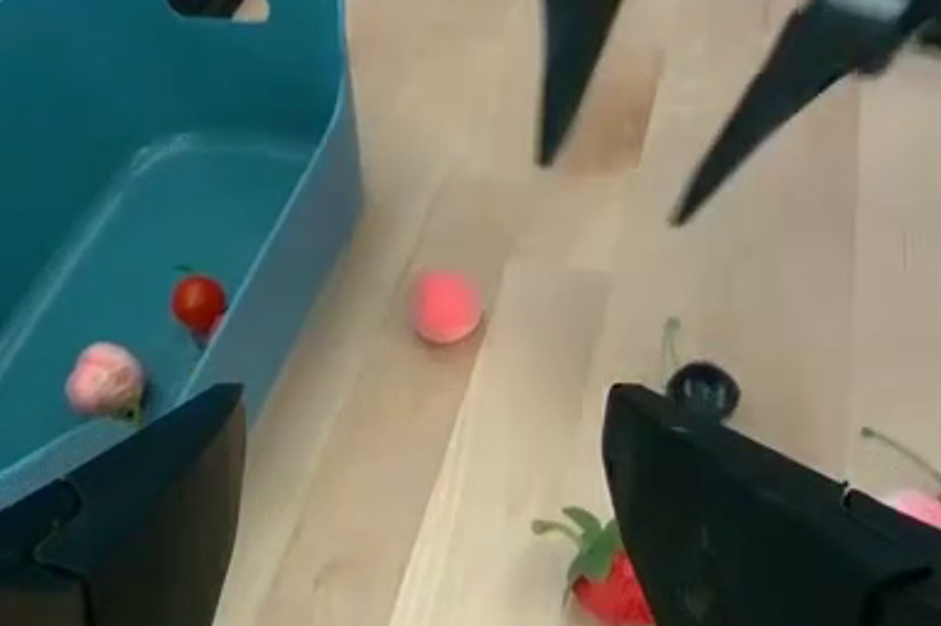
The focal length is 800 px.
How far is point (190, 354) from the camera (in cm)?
38.1
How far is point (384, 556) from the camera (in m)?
0.302
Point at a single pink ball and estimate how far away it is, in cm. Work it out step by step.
Pixel: (448, 310)
Endpoints: (447, 271), (447, 344)
Size in the image = 344 - 271 = 73 px
Real size ≈ 3.2 cm
Distance = focal length · real size / size in the image = 800 · 3.2 / 73 = 35.1 cm
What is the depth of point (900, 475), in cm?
27.5
